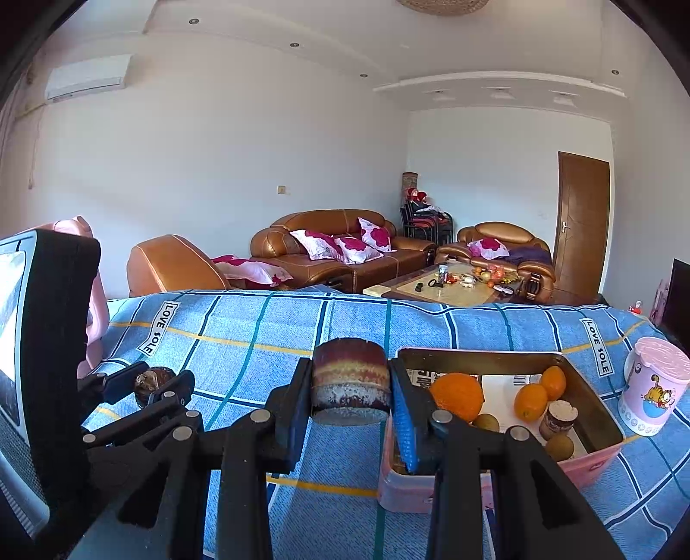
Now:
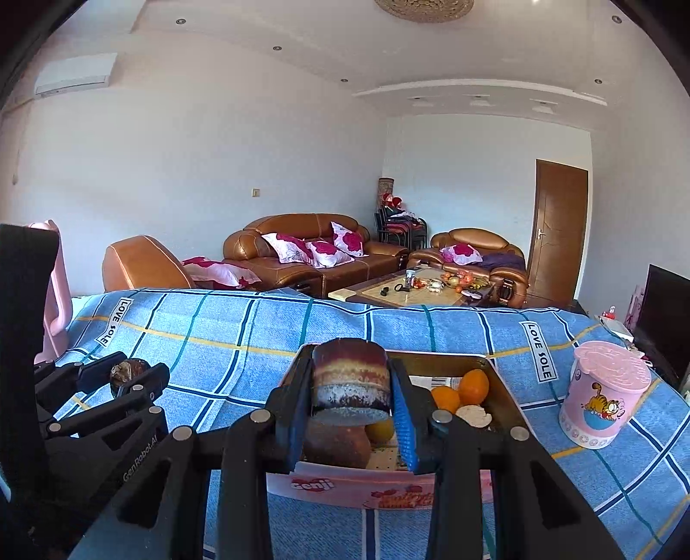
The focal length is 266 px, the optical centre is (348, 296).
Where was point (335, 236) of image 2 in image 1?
[363, 231]
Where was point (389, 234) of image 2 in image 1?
[415, 229]
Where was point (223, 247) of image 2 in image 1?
[250, 245]
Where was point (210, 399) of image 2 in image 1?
hidden
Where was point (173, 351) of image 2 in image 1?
[236, 360]
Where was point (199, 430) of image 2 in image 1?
hidden
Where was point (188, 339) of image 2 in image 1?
[253, 346]
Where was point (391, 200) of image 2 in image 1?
[416, 195]
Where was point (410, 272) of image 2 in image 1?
[443, 268]
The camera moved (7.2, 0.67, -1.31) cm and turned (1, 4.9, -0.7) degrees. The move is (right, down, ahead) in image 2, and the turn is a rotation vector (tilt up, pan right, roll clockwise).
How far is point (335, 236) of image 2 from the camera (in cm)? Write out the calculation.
Same point in image 1: (363, 231)
Lens distortion: small
With the camera's turn undone = (363, 231) rotated by (-1, -4.9, 0.7) degrees = (341, 236)
Parallax in x = 341 - 335 = 6 px, too small to triangulate
Depth: about 304.3 cm
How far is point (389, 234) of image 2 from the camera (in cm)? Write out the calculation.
Same point in image 1: (415, 229)
Lens distortion: small
With the camera's turn undone = (415, 229) rotated by (-1, -4.9, 0.7) degrees = (392, 236)
Parallax in x = 392 - 389 = 3 px, too small to triangulate
Depth: about 390.7 cm
